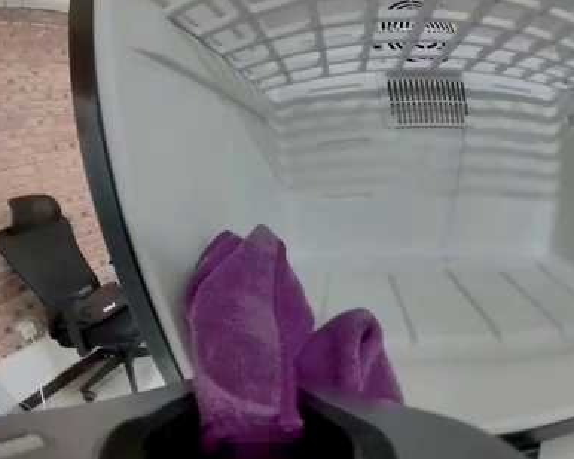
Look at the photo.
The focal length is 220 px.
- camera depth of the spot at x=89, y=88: 5.9 centimeters
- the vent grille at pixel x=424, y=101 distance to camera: 22.3 centimeters
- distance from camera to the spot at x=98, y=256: 116.3 centimeters
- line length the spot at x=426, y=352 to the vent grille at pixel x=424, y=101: 24.4 centimeters
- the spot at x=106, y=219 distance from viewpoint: 7.2 centimeters
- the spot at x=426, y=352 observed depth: 13.9 centimeters
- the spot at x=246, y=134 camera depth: 18.5 centimeters
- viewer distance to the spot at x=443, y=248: 24.8 centimeters
